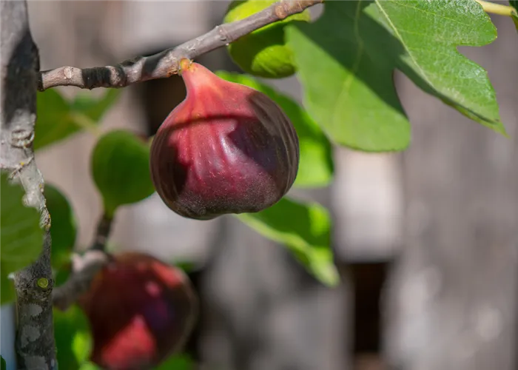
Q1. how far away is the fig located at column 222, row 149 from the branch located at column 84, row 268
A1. Around 115 millimetres.

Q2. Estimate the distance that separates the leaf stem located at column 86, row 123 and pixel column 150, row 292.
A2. My estimate is 87 millimetres.

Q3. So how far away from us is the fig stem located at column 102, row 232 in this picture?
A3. I'd say 428 millimetres.

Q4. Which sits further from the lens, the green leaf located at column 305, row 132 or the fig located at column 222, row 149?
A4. The green leaf.

